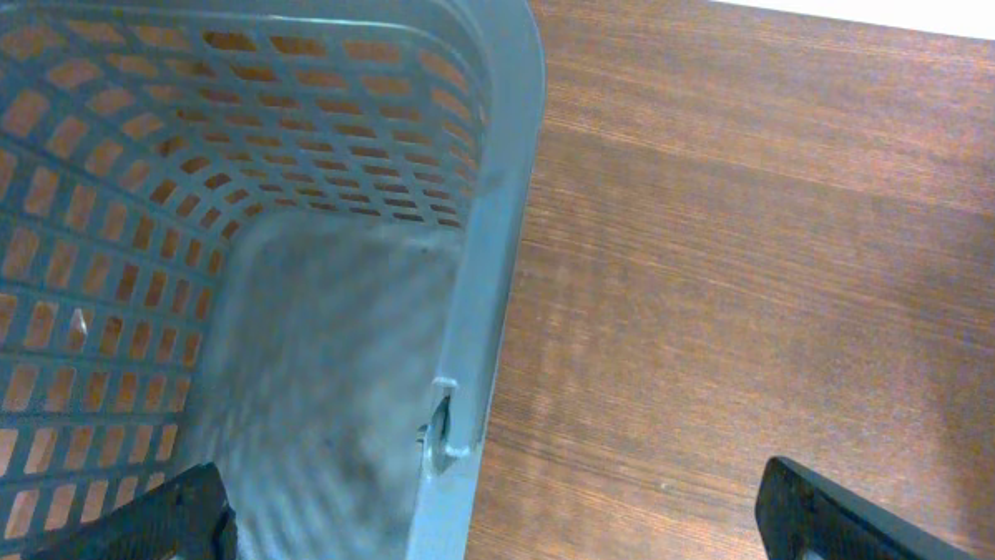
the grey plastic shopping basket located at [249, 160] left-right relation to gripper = left
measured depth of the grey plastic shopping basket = 355 millimeters
